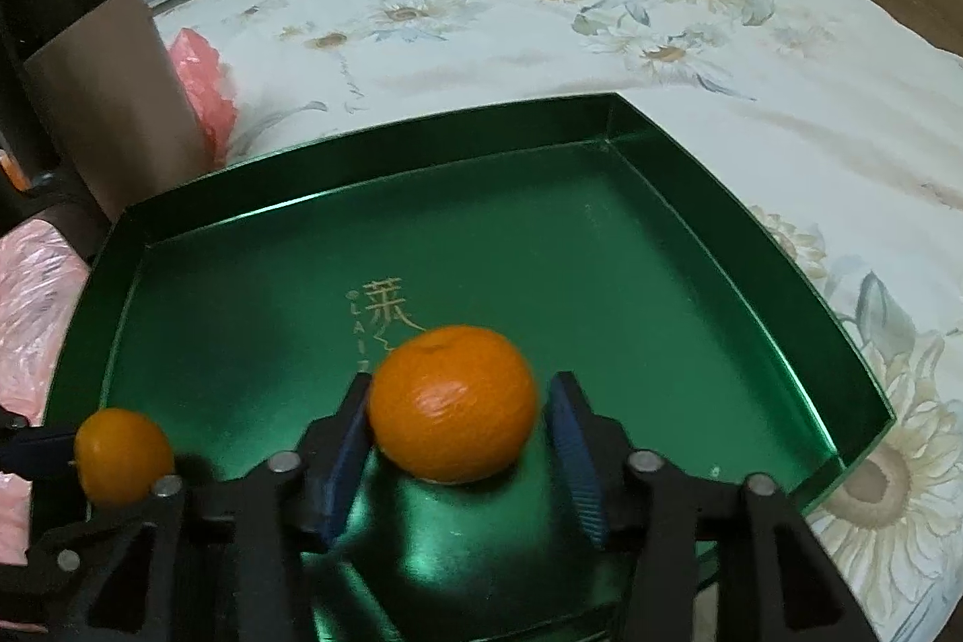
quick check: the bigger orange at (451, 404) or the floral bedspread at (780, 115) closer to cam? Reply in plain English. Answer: When the bigger orange at (451, 404) and the floral bedspread at (780, 115) are compared by distance to the camera, the closer is the bigger orange.
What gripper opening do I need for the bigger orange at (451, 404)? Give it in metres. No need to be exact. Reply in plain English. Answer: The width across the bigger orange at (451, 404) works out to 0.04m.
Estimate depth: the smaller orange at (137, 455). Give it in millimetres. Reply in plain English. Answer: The range from the camera to the smaller orange at (137, 455) is 86mm.
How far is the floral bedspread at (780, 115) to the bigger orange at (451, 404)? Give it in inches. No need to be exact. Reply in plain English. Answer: The 3D distance between the floral bedspread at (780, 115) and the bigger orange at (451, 404) comes to 13in.
